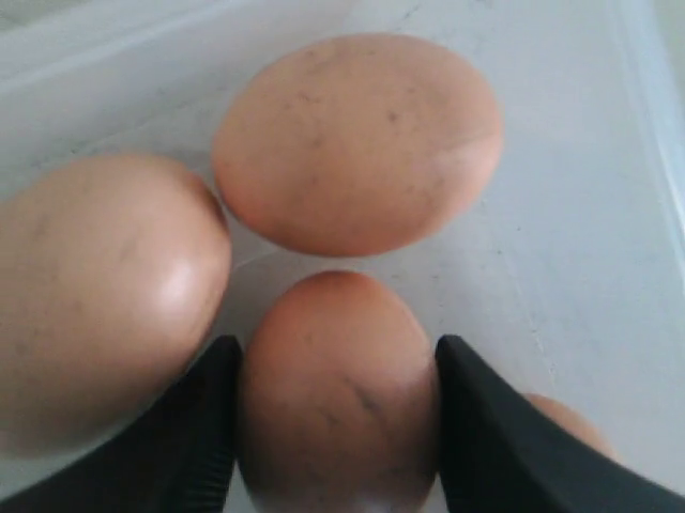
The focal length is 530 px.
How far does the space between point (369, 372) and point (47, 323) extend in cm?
4.9

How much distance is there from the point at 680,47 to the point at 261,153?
127mm

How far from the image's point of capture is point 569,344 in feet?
0.484

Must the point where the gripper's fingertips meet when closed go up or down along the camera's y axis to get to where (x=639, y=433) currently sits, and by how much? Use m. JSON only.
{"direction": "down", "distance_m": 0.026}

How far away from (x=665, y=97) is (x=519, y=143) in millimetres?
45

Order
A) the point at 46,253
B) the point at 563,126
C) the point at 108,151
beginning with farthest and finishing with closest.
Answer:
the point at 563,126 → the point at 108,151 → the point at 46,253

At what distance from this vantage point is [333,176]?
84 mm

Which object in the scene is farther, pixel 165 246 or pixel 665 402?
pixel 665 402

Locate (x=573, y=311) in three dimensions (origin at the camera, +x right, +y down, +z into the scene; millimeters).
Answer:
(64, 21, 147)

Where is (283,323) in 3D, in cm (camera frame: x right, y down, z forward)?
(-1.0, 1.5, 9.2)

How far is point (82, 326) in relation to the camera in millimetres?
76

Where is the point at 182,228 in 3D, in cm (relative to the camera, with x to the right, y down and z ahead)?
(-2.6, -0.1, 8.6)

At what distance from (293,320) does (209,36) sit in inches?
2.77

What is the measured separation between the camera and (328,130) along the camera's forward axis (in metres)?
0.084

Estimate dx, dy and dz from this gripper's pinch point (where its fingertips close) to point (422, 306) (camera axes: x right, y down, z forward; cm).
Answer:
(2.2, -1.3, 1.7)

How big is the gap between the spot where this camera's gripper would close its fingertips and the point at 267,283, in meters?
0.027

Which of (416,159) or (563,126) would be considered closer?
(416,159)

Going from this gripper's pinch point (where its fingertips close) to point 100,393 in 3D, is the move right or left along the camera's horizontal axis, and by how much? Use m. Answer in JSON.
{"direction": "left", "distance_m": 0.035}

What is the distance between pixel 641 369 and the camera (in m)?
0.153

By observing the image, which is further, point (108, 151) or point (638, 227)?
point (638, 227)

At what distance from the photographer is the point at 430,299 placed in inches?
5.43

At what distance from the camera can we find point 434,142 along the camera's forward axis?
3.36 inches

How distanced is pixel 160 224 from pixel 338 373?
37 mm

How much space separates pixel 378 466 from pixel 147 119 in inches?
3.45

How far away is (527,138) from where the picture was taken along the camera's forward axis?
0.457 ft

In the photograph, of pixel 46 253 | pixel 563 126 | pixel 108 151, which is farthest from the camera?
pixel 563 126

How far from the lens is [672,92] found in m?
0.146
